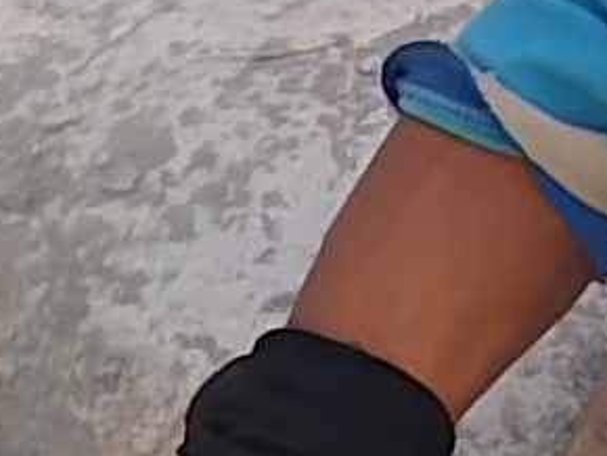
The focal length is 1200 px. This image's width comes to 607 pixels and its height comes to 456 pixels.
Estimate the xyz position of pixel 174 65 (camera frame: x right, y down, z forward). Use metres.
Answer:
(-0.091, -0.115, 0.854)

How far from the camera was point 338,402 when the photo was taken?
352 millimetres

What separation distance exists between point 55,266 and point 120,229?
1.87 inches

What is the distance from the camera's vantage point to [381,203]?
0.39 m

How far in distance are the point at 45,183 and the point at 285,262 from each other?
178mm

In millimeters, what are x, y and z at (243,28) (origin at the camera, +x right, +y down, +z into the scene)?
(-43, -145, 874)

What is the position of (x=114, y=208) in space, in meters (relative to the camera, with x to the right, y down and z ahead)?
(-0.121, -0.013, 0.779)

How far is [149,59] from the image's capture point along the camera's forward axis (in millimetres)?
861

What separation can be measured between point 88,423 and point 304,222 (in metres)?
0.18

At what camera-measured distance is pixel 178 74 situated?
0.85m

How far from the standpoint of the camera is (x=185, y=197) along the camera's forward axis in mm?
777

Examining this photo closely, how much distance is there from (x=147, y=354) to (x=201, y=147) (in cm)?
16.8

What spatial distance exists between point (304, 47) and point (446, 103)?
49.1cm

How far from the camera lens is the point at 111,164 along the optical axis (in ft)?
2.62

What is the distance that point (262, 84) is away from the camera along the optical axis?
2.754 feet

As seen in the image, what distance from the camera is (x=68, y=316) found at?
0.72 m

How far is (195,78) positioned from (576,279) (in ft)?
1.64

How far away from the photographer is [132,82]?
846 mm
